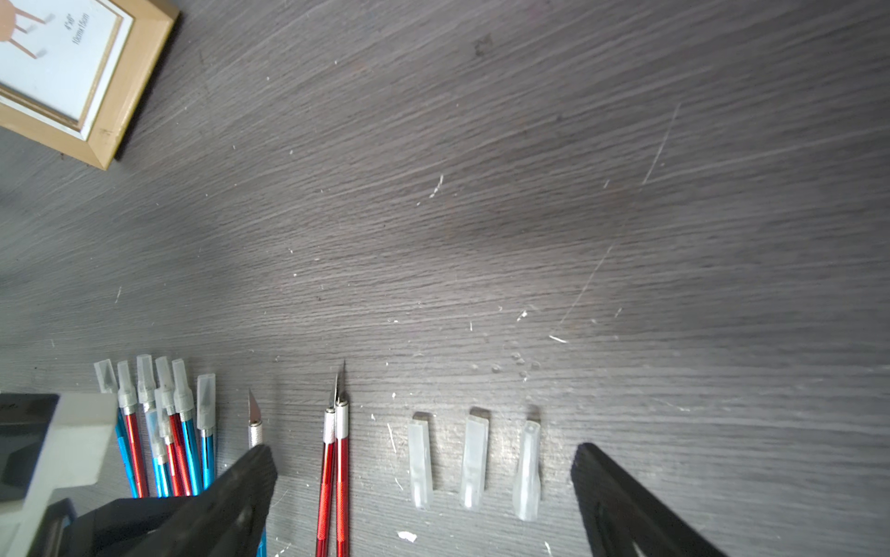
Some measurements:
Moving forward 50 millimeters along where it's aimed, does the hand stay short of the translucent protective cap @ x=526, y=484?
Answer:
Nope
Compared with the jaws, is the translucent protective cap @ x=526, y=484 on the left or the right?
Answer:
Going by the photo, right.
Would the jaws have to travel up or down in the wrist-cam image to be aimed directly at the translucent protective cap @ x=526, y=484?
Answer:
Down in the wrist-cam view.
